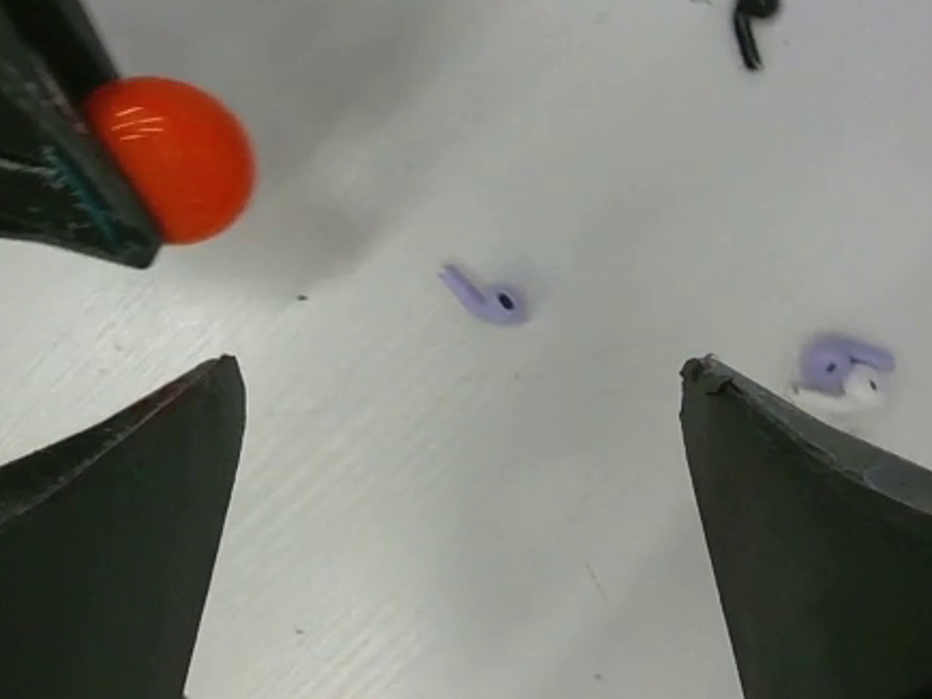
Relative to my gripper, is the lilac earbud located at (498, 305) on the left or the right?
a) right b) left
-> a
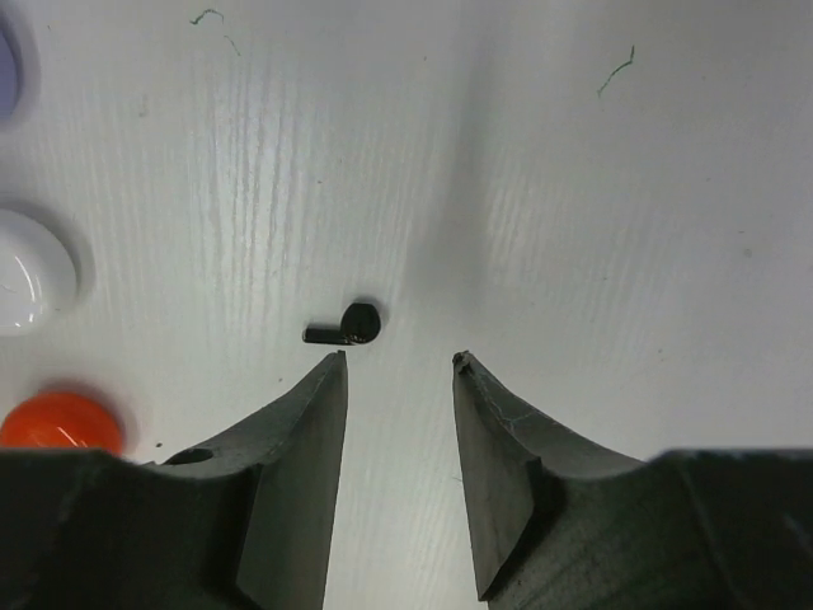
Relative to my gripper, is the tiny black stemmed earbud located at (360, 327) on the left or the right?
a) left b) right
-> a
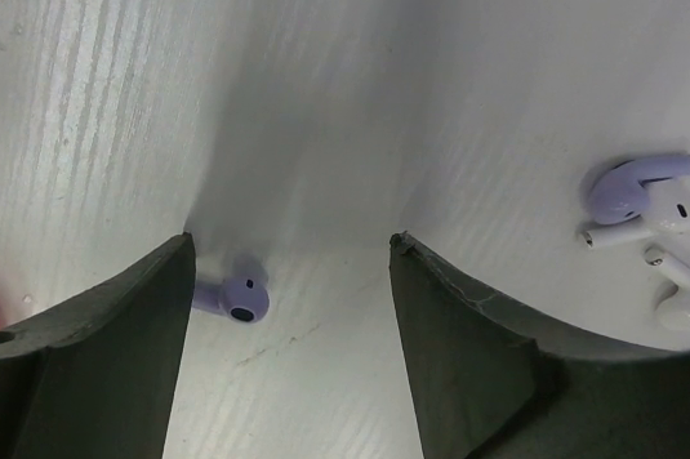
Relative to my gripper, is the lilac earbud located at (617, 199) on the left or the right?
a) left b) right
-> b
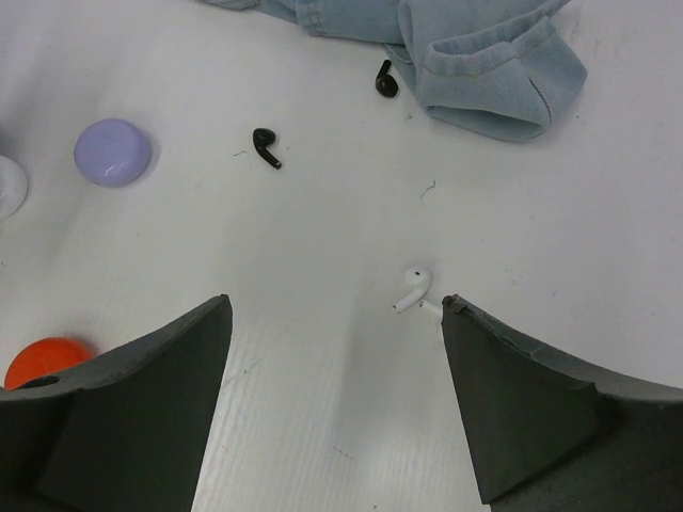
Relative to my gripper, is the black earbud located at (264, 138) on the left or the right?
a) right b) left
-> b
